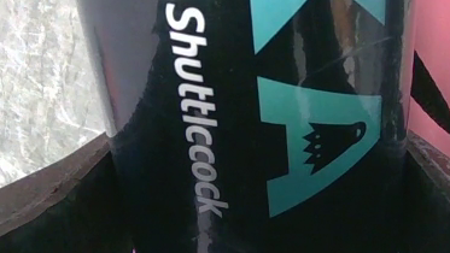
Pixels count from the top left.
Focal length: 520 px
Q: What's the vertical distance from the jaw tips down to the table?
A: 8.8 centimetres.
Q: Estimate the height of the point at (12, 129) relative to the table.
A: 0.0 centimetres.
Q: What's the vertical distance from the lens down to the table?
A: 23.0 centimetres.
